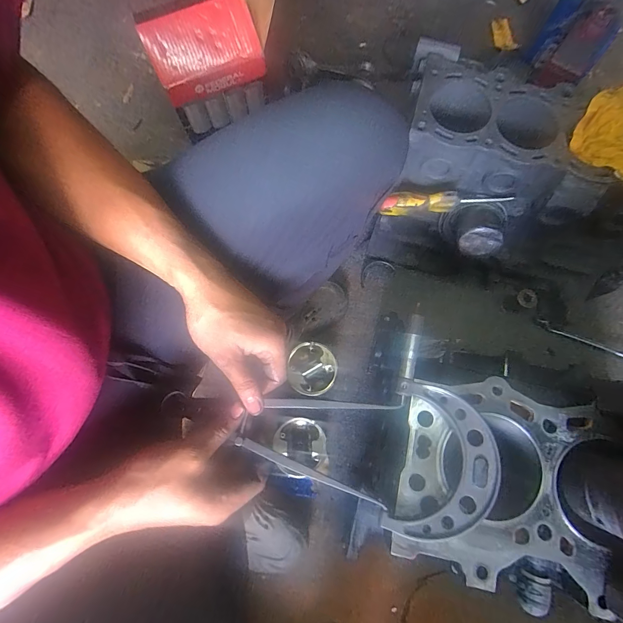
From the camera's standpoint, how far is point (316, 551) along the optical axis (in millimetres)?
589

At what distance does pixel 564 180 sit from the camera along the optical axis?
1.473ft

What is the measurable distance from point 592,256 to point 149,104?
970 mm

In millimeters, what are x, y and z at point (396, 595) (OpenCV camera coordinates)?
(142, 475, 564)

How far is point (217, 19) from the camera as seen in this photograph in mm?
606

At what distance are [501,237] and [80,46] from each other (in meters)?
1.105

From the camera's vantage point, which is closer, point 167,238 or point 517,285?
point 167,238

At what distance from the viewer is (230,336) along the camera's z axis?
283mm

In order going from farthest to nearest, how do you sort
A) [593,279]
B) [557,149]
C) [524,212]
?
1. [593,279]
2. [524,212]
3. [557,149]

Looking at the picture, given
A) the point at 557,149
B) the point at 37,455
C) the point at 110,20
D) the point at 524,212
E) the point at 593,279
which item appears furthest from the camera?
the point at 110,20

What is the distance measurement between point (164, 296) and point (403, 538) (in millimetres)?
326

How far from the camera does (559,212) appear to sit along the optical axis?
48.8cm

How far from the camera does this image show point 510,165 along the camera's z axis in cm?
45.8

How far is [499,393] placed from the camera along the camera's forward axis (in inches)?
13.19

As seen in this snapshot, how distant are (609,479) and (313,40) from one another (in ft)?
3.348

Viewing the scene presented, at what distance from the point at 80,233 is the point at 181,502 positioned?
0.778 feet

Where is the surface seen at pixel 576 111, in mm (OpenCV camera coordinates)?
(363, -274, 462)

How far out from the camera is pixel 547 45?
26.51 inches

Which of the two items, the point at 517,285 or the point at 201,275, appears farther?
the point at 517,285

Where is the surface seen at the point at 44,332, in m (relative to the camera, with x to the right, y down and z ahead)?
(-0.172, 0.013, 0.218)

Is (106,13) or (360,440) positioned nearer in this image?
(360,440)

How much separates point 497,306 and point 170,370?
0.617 m

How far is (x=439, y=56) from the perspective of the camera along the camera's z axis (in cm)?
48.8
